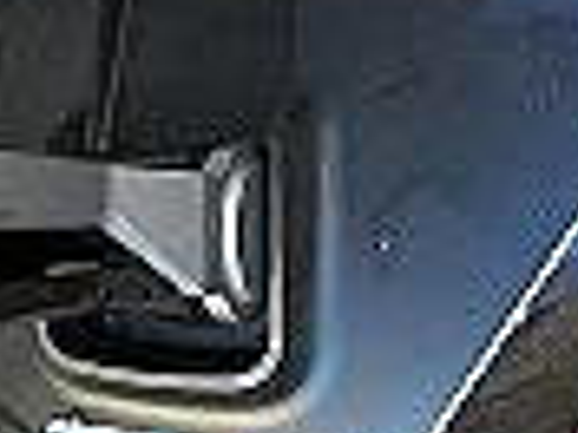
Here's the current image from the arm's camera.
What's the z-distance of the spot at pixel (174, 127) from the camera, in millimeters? 509
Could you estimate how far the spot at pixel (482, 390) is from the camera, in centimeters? 67.8
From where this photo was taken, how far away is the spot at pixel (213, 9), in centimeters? 51.7
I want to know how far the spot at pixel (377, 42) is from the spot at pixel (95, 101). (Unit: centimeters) 26.7
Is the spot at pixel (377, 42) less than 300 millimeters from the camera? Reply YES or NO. NO
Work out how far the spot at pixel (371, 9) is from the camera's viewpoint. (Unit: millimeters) 438
